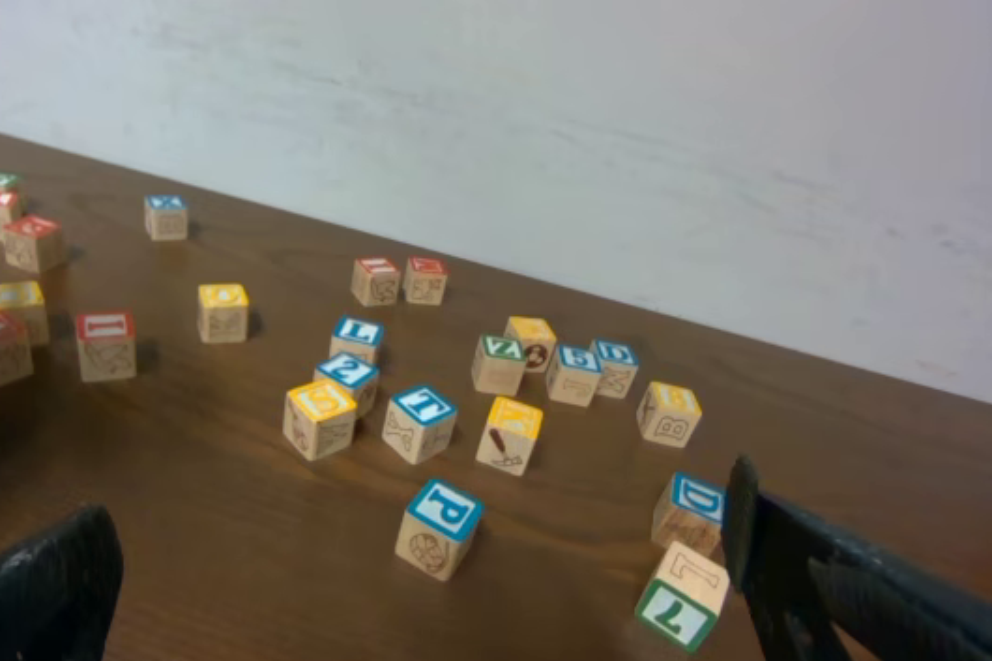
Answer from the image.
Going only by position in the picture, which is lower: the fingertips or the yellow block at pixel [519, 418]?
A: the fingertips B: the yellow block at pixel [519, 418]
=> A
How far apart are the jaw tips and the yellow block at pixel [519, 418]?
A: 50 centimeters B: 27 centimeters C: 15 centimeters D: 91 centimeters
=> B
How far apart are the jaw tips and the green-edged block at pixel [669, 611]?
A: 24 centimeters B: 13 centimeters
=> A
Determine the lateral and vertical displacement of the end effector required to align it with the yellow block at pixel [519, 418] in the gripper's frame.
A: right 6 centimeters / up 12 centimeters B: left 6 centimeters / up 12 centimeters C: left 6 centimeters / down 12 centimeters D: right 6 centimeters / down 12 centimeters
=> D
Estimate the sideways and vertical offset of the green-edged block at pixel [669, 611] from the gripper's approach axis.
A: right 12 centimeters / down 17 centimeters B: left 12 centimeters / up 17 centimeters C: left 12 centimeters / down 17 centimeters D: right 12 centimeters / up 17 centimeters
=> A
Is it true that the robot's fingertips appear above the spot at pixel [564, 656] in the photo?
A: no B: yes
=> B
